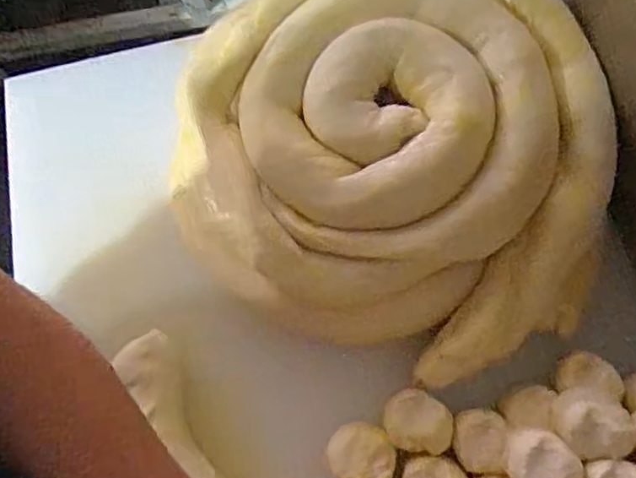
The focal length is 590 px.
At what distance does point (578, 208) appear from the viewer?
19.80 inches

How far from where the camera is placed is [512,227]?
1.607 ft

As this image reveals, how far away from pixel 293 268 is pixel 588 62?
32.0 centimetres

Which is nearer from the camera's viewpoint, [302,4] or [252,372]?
[302,4]

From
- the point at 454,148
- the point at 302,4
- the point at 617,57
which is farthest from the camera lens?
the point at 617,57

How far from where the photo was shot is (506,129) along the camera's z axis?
1.584 feet

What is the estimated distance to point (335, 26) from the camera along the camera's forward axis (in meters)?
0.54

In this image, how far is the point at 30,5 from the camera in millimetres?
1141

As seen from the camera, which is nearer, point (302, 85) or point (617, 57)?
point (302, 85)

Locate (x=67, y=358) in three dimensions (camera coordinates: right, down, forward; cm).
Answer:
(-15.2, 7.1, 38.4)

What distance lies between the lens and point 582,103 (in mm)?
493

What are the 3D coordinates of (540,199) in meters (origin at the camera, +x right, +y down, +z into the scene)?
(0.191, -0.034, 0.493)

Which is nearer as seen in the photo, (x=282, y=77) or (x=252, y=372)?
(x=282, y=77)

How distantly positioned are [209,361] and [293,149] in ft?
0.77

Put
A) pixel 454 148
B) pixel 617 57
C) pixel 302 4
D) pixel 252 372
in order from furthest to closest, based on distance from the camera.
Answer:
pixel 617 57, pixel 252 372, pixel 302 4, pixel 454 148

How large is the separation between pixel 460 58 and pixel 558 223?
0.17 m

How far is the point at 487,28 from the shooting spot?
1.629 feet

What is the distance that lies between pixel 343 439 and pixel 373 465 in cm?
3.2

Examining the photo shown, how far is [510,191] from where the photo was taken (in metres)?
0.48

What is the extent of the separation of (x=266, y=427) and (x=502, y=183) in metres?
0.33

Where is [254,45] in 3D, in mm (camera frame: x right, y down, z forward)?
(-59, -182, 544)

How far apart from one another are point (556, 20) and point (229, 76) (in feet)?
1.00

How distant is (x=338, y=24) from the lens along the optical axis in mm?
536
